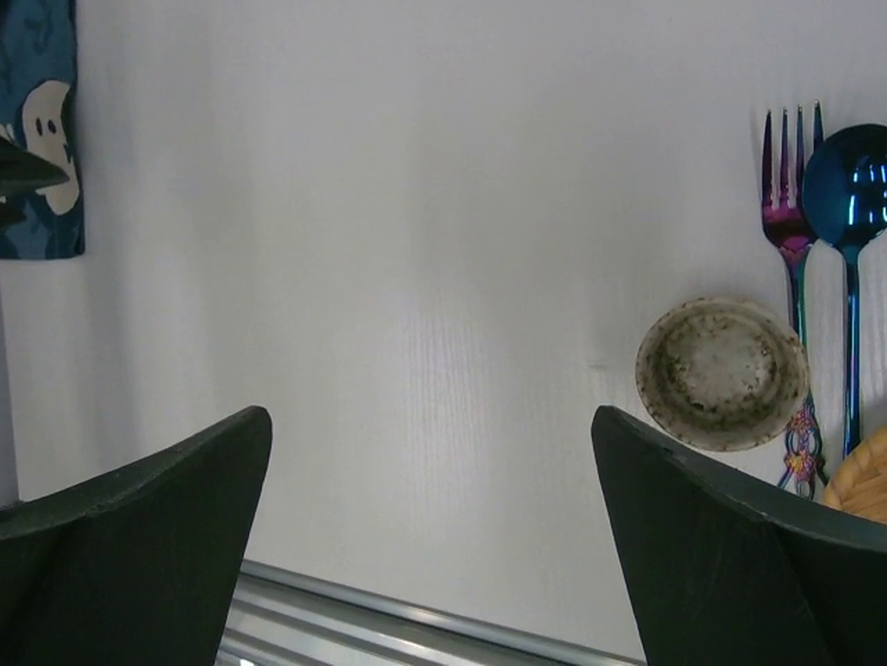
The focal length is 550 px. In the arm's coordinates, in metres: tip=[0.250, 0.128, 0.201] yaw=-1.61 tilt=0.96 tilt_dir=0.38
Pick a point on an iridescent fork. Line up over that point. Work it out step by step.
Iridescent fork: at (793, 236)
Spot straight below the gripper: (594, 366)
Offset right in the picture ≈ 0.095 m
Offset up in the picture ≈ 0.068 m
Picture right, in the arm's axes = (cos(yaw), sin(yaw)) = (cos(-1.61), sin(-1.61)) = (-0.039, -0.999)
Picture up, in the arm's axes = (-sin(yaw), cos(yaw)) = (0.999, -0.039)
Move = offset right * picture right + offset up * picture up = 0.095 * (-0.039, -0.999) + 0.068 * (0.999, -0.039) = (0.064, -0.098) m
Target = tip + move = (0.250, 0.128) + (0.064, -0.098) = (0.314, 0.030) m
Length of the move = sqrt(0.064^2 + (-0.098)^2) = 0.117 m
Lined up to begin with (within 0.02 m)? 0.117 >= 0.02, so no
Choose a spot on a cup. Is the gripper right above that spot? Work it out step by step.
Cup: at (721, 375)
Spot straight below the gripper: (594, 366)
Offset right in the picture ≈ 0.065 m
Offset up in the picture ≈ -0.001 m
Picture right, in the arm's axes = (cos(yaw), sin(yaw)) = (cos(-1.61), sin(-1.61)) = (-0.039, -0.999)
Picture up, in the arm's axes = (-sin(yaw), cos(yaw)) = (0.999, -0.039)
Move = offset right * picture right + offset up * picture up = 0.065 * (-0.039, -0.999) + (-0.001) * (0.999, -0.039) = (-0.004, -0.065) m
Target = tip + move = (0.250, 0.128) + (-0.004, -0.065) = (0.246, 0.063) m
Length of the move = sqrt((-0.004)^2 + (-0.065)^2) = 0.065 m
Lined up (within 0.02 m)? 0.065 >= 0.02, so no
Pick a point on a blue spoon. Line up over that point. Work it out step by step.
Blue spoon: at (848, 193)
Spot straight below the gripper: (594, 366)
Offset right in the picture ≈ 0.115 m
Offset up in the picture ≈ 0.083 m
Picture right, in the arm's axes = (cos(yaw), sin(yaw)) = (cos(-1.61), sin(-1.61)) = (-0.039, -0.999)
Picture up, in the arm's axes = (-sin(yaw), cos(yaw)) = (0.999, -0.039)
Move = offset right * picture right + offset up * picture up = 0.115 * (-0.039, -0.999) + 0.083 * (0.999, -0.039) = (0.078, -0.118) m
Target = tip + move = (0.250, 0.128) + (0.078, -0.118) = (0.328, 0.010) m
Length of the move = sqrt(0.078^2 + (-0.118)^2) = 0.141 m
Lined up to begin with (within 0.02 m)? 0.141 >= 0.02, so no
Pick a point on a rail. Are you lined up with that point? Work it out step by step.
Rail: at (416, 625)
Spot straight below the gripper: (594, 366)
Offset right in the picture ≈ -0.126 m
Offset up in the picture ≈ -0.191 m
Picture right, in the arm's axes = (cos(yaw), sin(yaw)) = (cos(-1.61), sin(-1.61)) = (-0.039, -0.999)
Picture up, in the arm's axes = (-sin(yaw), cos(yaw)) = (0.999, -0.039)
Move = offset right * picture right + offset up * picture up = -0.126 * (-0.039, -0.999) + (-0.191) * (0.999, -0.039) = (-0.186, 0.133) m
Target = tip + move = (0.250, 0.128) + (-0.186, 0.133) = (0.064, 0.261) m
Length of the move = sqrt((-0.186)^2 + 0.133^2) = 0.229 m
Lined up (within 0.02 m)? 0.229 >= 0.02, so no
